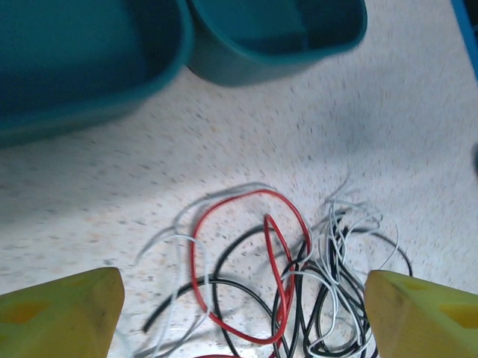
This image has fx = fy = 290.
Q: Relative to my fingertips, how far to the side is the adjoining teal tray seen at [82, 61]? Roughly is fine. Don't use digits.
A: Left: one hundred nine millimetres.
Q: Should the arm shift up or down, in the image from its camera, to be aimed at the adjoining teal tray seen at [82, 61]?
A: Up.
